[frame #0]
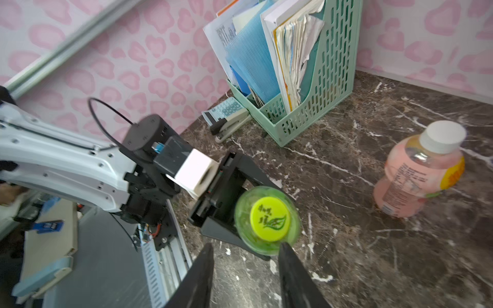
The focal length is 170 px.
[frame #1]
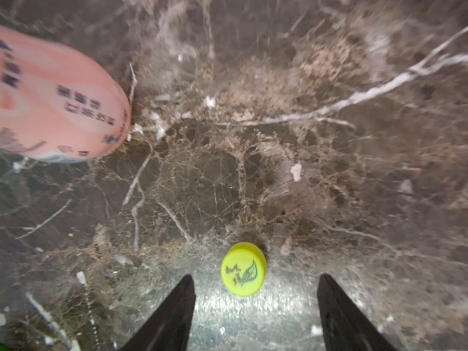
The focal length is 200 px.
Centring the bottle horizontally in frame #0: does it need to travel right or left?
left
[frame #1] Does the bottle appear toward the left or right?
left
